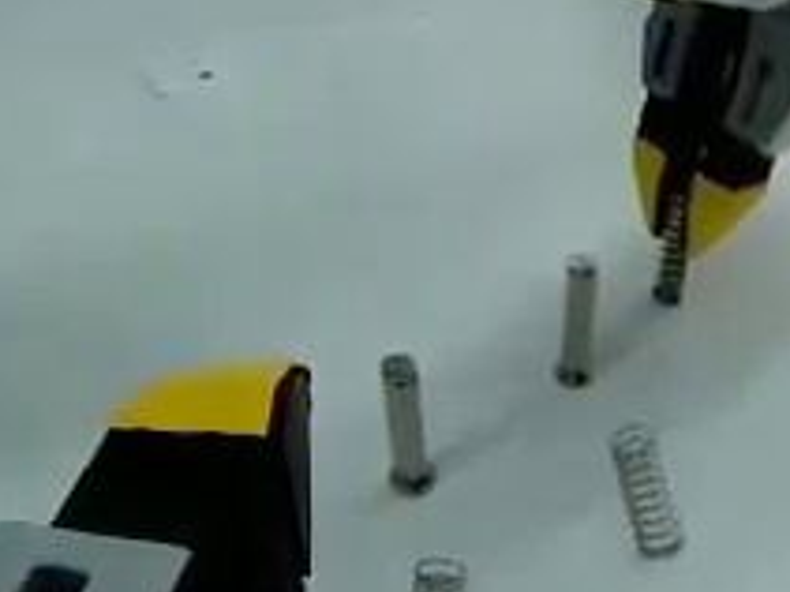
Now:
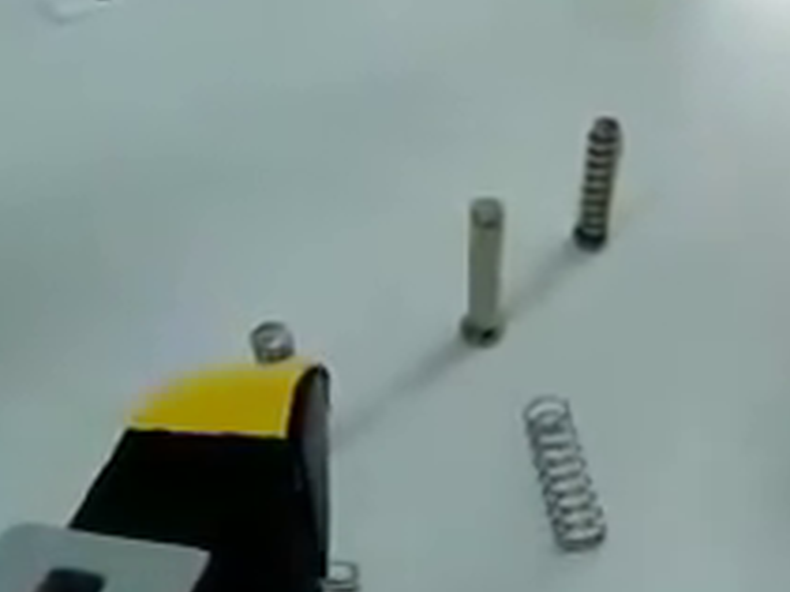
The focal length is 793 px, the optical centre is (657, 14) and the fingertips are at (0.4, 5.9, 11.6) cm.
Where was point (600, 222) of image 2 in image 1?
[675, 285]
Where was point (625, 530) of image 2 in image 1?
[704, 539]
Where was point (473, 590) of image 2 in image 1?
out of view
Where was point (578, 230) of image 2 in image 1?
[656, 290]
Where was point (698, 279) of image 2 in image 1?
[769, 328]
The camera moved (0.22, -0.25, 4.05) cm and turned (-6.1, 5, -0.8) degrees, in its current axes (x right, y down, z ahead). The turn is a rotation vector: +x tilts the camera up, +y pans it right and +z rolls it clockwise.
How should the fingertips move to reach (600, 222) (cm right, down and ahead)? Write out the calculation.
Same point in image 1: (675, 285)
Lens distortion: too large to triangulate
Estimated depth ≈ 32.5 cm
Right of the camera ≈ -2.4 cm
Down from the camera ≈ 8.7 cm
From the fingertips = (right, down, depth) - fingertips = (-2.4, 8.7, 32.5) - (0.4, 5.9, 11.6) = (-2.8, 2.8, 20.9) cm
If I closed now, would that point be between the fingertips? no
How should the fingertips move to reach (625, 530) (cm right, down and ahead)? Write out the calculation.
Same point in image 1: (704, 539)
Lens distortion: too large to triangulate
Estimated depth ≈ 20.2 cm
Right of the camera ≈ -0.9 cm
Down from the camera ≈ 15.5 cm
From the fingertips = (right, down, depth) - fingertips = (-0.9, 15.5, 20.2) - (0.4, 5.9, 11.6) = (-1.3, 9.6, 8.6) cm
If I closed now, would that point be between the fingertips? no
